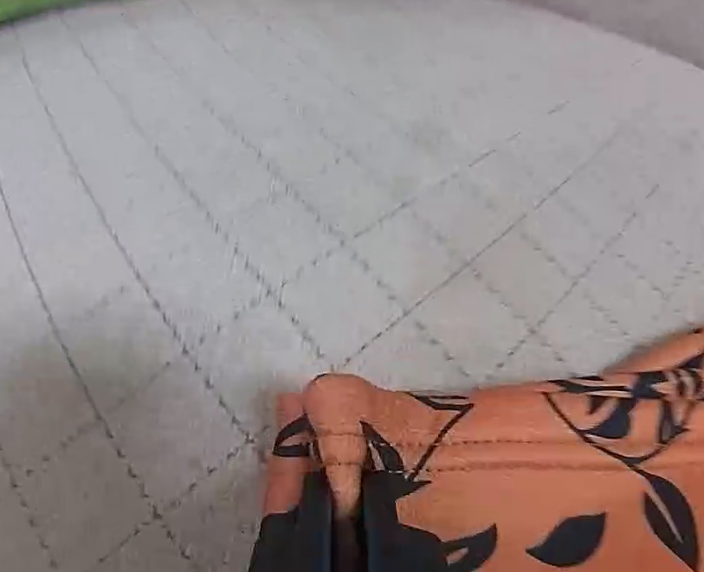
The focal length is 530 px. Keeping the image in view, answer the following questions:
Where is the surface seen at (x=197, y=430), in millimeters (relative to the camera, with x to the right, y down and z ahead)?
(-46, 42, 151)

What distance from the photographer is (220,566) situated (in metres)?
0.127

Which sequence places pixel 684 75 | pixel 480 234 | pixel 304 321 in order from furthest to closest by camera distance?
pixel 684 75 > pixel 480 234 > pixel 304 321

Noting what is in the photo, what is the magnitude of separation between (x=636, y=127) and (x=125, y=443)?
1.033 feet

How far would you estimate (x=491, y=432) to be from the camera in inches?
5.28

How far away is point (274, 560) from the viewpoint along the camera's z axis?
0.262ft

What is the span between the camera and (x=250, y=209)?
20.5cm

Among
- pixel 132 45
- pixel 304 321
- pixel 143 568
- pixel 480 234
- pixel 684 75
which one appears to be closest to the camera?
pixel 143 568

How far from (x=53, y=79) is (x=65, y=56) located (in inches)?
0.99

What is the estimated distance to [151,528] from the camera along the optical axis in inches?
5.13

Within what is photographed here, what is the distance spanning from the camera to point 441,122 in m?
0.253

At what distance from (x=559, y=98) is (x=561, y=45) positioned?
0.089 meters

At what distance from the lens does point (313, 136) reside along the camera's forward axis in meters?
0.235

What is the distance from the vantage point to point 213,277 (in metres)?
0.184

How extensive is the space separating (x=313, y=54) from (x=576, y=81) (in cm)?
16.6

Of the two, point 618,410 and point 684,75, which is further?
point 684,75

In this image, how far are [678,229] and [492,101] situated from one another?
119mm

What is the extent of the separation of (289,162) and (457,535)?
16.2 centimetres

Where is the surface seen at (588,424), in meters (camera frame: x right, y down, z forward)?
(0.067, 0.037, 0.136)

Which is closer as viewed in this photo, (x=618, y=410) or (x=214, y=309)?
(x=618, y=410)

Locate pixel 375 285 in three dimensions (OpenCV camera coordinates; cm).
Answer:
(0.8, 0.0, 18.9)

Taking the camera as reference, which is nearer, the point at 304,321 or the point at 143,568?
the point at 143,568

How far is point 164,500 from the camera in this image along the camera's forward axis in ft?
0.445
